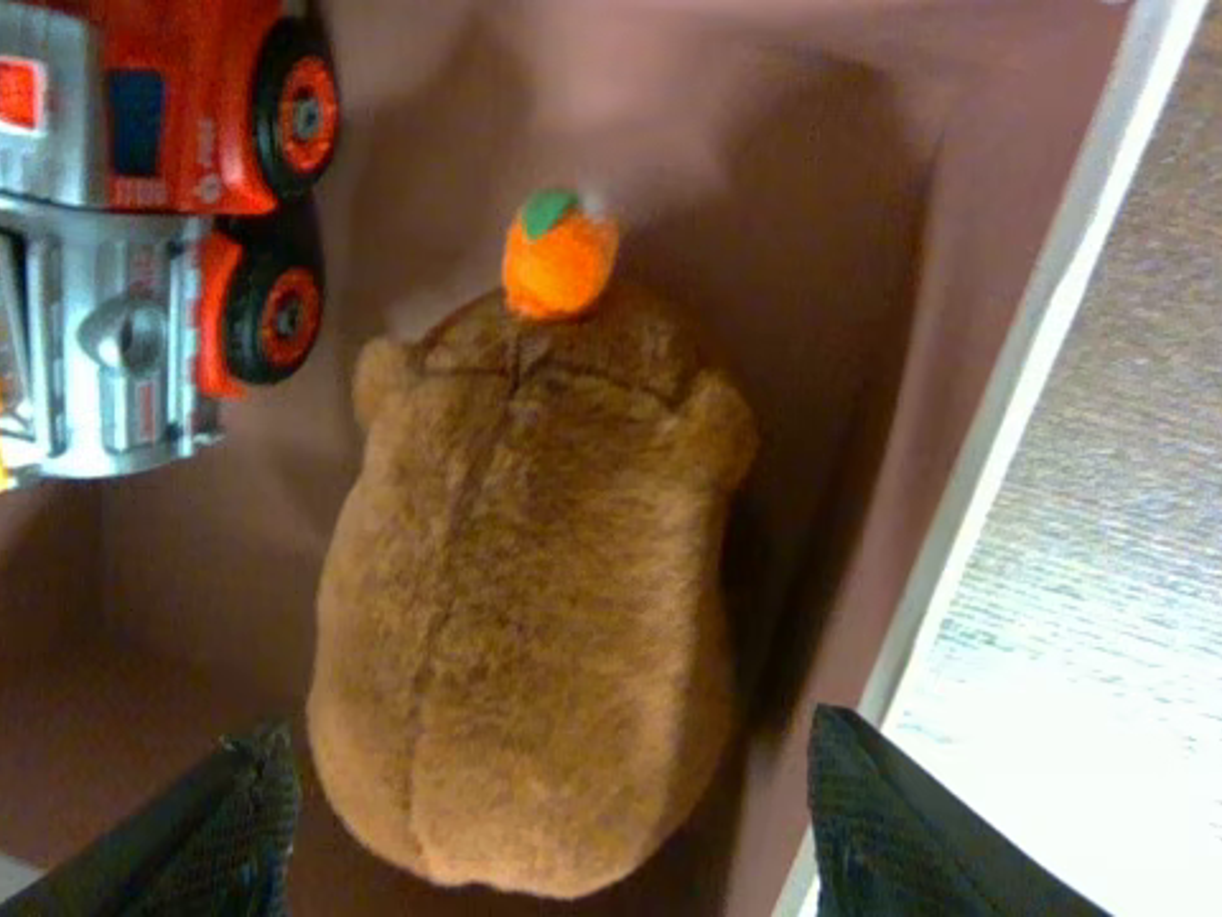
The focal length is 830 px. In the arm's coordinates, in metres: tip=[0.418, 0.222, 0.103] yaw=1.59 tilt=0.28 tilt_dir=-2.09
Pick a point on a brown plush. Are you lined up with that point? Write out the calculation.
Brown plush: pixel (523, 696)
Spot straight below the gripper: (589, 609)
Gap right in the picture: about -0.009 m
Gap up in the picture: about -0.014 m
Picture right, in the arm's axes = (cos(yaw), sin(yaw)) = (cos(1.59), sin(1.59)) = (-0.019, 1.000)
Picture up, in the arm's axes = (-sin(yaw), cos(yaw)) = (-1.000, -0.019)
Move = gap right * picture right + gap up * picture up = -0.009 * (-0.019, 1.000) + (-0.014) * (-1.000, -0.019) = (0.014, -0.009) m
Target = tip + move = (0.418, 0.222) + (0.014, -0.009) = (0.432, 0.213) m
Length of the move = sqrt(0.014^2 + (-0.009)^2) = 0.017 m
Lined up (within 0.02 m)? 0.017 < 0.02, so yes
